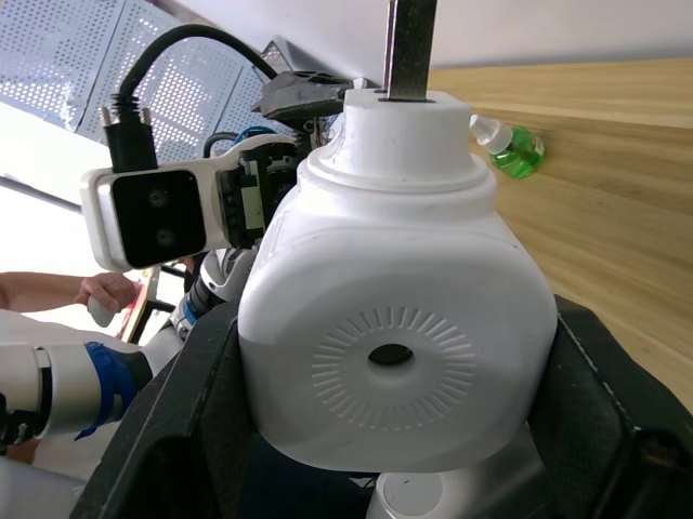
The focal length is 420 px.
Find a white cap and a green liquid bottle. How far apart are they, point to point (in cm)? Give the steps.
White cap: pixel (494, 135), depth ≈ 37.6 cm
Green liquid bottle: pixel (515, 150), depth ≈ 38.3 cm
Offset in the image plane ≈ 2.5 cm
Depth offset = 38.3 - 37.6 = 0.7 cm
Total distance = sqrt(offset in the image plane^2 + depth offset^2) = sqrt(2.5^2 + 0.7^2) = 2.6 cm
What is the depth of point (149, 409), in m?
0.062
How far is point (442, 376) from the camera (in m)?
0.078
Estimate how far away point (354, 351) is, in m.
0.076
